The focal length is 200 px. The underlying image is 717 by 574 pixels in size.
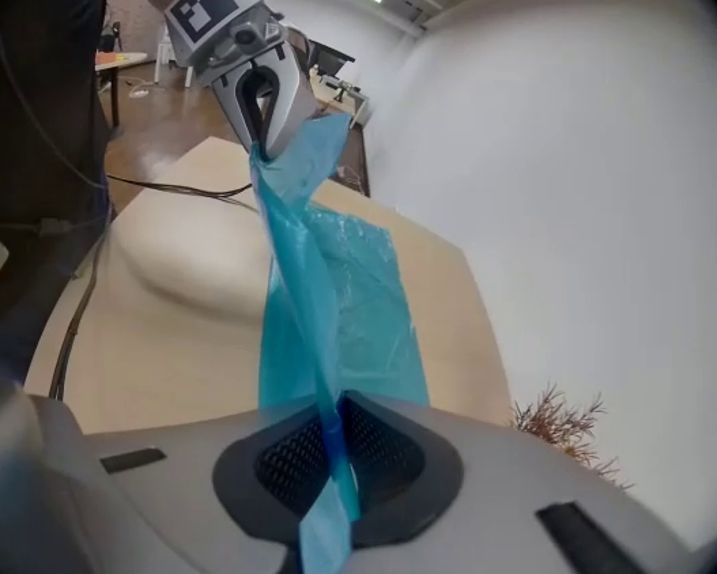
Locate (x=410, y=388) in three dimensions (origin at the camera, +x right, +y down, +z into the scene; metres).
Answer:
(0.095, 0.183, 0.347)

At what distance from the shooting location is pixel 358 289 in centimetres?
40.6

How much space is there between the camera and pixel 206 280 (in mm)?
258

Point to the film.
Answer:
(342, 294)

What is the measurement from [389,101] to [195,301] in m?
3.480

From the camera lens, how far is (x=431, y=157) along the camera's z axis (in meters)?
1.228

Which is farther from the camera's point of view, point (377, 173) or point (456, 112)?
point (377, 173)

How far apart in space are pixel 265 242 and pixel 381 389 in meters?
0.326

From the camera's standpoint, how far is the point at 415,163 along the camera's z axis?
4.609 feet

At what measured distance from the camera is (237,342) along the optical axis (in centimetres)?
24.3

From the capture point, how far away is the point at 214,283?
0.263 m

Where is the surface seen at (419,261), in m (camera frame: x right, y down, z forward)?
(0.178, -0.072, 0.582)

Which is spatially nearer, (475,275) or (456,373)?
(456,373)

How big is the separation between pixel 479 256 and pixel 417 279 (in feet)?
1.381

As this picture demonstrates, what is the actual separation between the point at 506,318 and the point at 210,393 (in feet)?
2.560

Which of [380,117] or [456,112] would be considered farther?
[380,117]

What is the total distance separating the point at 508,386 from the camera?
0.516 metres

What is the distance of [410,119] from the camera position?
5.469 feet
